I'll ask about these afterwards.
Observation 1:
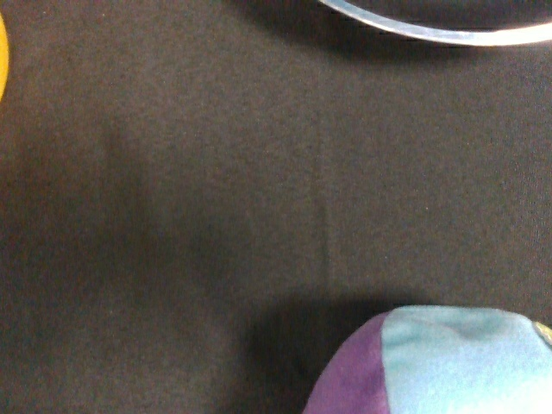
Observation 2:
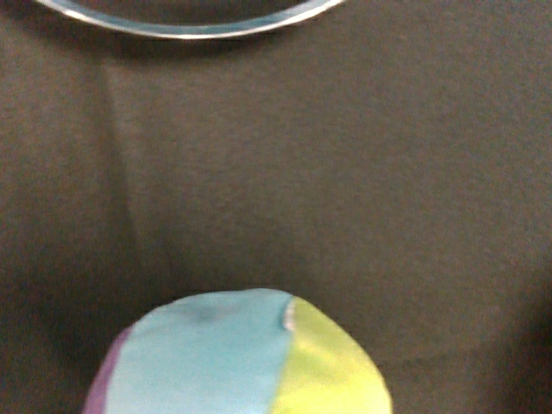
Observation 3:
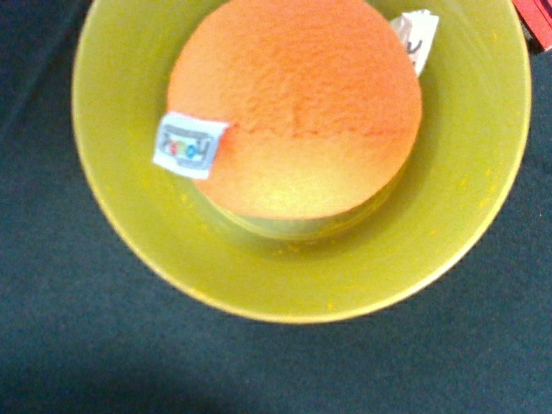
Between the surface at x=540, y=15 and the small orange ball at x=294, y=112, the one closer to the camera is the small orange ball at x=294, y=112.
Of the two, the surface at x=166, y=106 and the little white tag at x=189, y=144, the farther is the surface at x=166, y=106.
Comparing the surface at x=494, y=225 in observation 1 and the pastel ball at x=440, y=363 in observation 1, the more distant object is the surface at x=494, y=225 in observation 1.
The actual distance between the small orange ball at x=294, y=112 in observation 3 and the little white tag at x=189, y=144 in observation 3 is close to 2.7 centimetres.
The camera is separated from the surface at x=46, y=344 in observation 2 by 23.5 centimetres.
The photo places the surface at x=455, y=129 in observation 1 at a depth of 23.0 centimetres.
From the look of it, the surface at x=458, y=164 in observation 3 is 15.9 centimetres from the camera.
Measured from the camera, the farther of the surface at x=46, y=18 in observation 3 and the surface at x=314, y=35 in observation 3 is the surface at x=46, y=18 in observation 3.
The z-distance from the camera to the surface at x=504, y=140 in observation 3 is 14.2 centimetres.
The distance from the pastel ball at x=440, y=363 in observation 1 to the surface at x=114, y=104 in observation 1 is 16.9 centimetres.
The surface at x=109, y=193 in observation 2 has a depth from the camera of 23.5 centimetres.
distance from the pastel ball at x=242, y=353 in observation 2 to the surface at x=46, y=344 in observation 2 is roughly 12.5 centimetres
